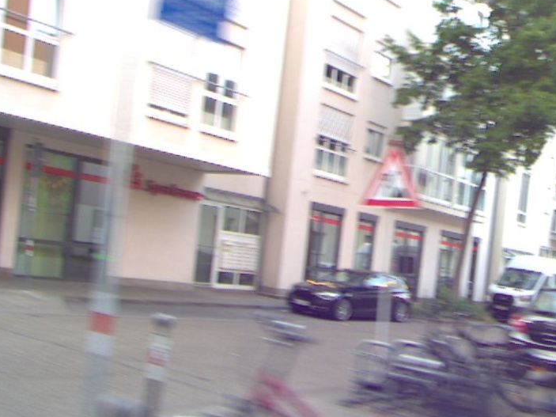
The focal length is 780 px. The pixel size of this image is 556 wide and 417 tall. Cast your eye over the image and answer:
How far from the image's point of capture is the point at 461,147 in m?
26.8

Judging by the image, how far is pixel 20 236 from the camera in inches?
760

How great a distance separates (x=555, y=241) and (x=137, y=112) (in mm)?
27236

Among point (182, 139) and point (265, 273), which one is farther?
point (265, 273)

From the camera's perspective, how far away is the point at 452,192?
30.7 m

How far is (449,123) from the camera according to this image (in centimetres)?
2484

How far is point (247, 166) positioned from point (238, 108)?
141 centimetres

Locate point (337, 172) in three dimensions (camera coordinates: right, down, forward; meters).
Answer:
(2.06, -1.14, 26.67)

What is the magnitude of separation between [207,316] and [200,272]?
6779 millimetres

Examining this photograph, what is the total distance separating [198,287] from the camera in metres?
23.4

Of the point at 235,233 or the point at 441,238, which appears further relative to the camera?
the point at 441,238

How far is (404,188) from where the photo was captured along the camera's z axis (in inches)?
360

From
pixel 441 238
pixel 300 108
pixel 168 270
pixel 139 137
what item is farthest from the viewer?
pixel 441 238

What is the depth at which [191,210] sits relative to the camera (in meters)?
22.5

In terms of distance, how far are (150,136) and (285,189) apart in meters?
7.24

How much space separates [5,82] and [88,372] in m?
8.54

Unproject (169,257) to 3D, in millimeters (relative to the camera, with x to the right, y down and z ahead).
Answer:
(-2878, 1319, 22020)

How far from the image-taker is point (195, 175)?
74.1ft

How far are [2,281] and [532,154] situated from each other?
14.4 meters

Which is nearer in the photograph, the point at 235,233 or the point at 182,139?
the point at 182,139

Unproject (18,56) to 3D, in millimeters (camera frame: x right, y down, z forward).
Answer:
(-5658, -3189, 18946)

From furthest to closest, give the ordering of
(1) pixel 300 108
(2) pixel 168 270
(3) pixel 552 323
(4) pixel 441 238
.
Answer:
(4) pixel 441 238
(1) pixel 300 108
(2) pixel 168 270
(3) pixel 552 323

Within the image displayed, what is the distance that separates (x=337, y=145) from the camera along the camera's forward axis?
101 ft
